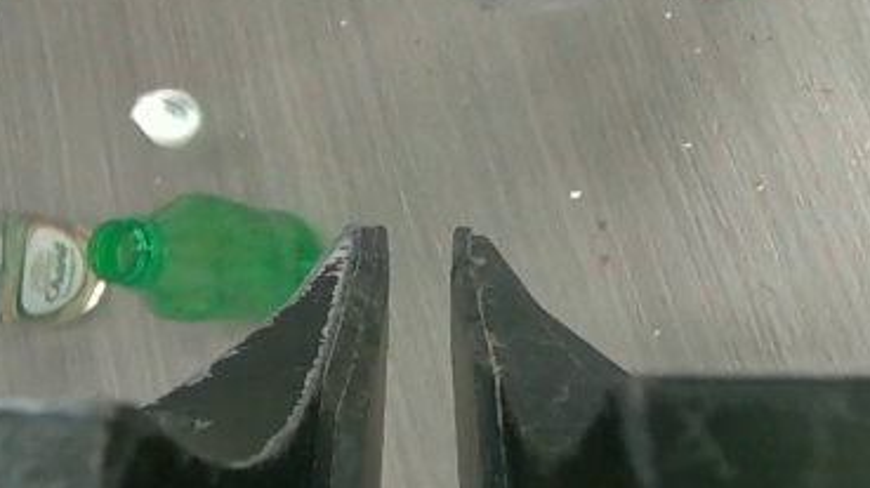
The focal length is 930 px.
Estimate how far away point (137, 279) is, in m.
0.391
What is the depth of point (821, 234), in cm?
44.0
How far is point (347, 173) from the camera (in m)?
0.530
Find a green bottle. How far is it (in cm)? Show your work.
Position in the image: (208, 258)
Edge pixels: (206, 196), (206, 319)
Size in pixels = 319 - 196 = 123 px
Real size: about 5.9 cm
Depth = focal length * real size / size in pixels = 930 * 5.9 / 123 = 44.6 cm
